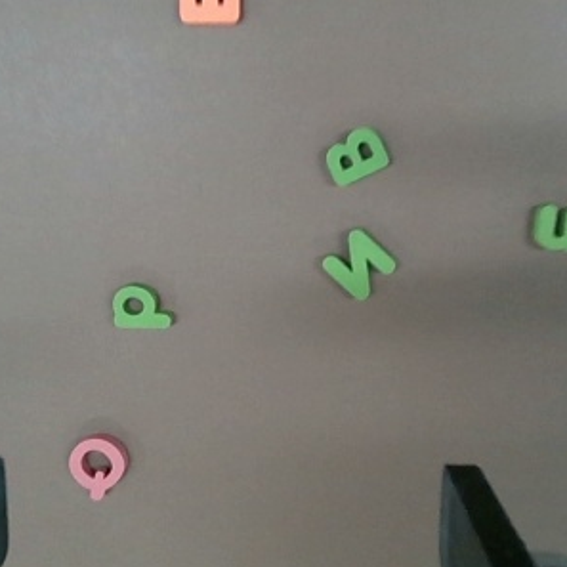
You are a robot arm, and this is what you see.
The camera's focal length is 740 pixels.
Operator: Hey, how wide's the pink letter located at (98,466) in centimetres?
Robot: 4
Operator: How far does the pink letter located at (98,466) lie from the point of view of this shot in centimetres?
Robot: 44
